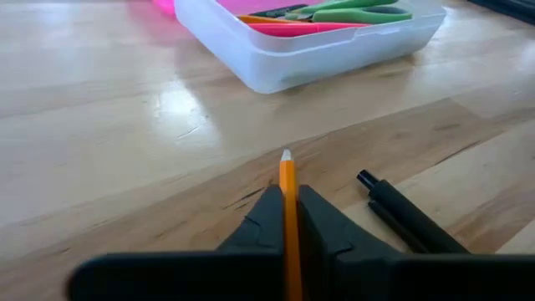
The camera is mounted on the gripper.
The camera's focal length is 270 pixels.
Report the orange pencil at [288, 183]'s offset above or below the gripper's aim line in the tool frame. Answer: 1.0 cm up
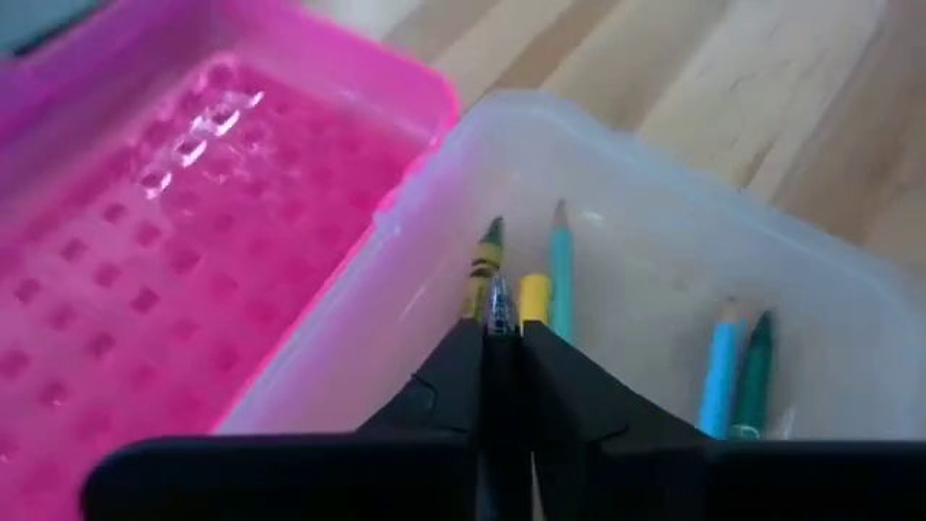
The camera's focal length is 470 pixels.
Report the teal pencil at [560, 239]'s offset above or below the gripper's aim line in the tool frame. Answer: 0.9 cm up
